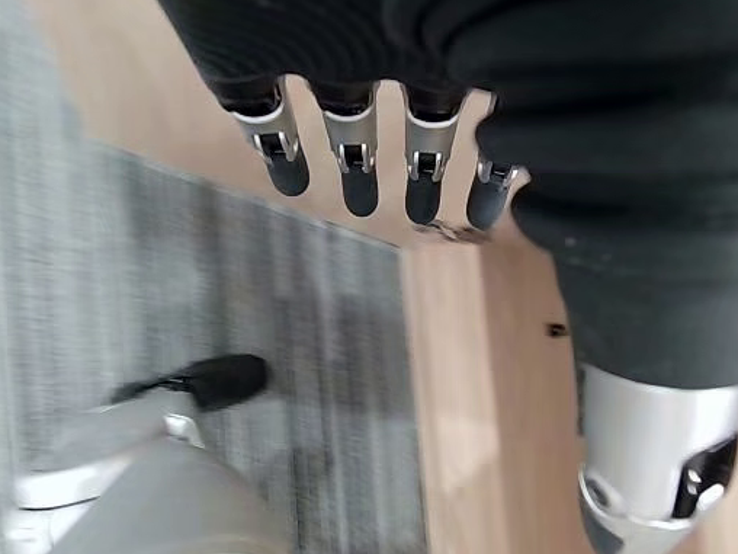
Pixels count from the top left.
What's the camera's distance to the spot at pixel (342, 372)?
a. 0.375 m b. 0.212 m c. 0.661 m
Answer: c. 0.661 m
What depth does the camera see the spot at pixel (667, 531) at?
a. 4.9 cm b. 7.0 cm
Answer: b. 7.0 cm
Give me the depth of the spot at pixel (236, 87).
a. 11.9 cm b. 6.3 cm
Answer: a. 11.9 cm
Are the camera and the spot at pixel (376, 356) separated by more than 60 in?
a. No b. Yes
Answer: a. No
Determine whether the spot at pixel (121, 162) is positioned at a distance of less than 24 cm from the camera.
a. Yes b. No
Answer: b. No
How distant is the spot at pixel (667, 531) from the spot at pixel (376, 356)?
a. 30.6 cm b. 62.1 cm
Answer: b. 62.1 cm
